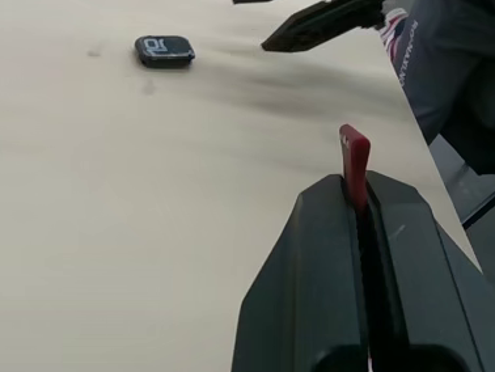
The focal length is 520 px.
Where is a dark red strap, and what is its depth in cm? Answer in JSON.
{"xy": [354, 143], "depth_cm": 8.2}
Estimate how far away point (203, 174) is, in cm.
28.8
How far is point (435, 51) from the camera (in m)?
0.978
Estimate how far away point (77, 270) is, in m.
0.216
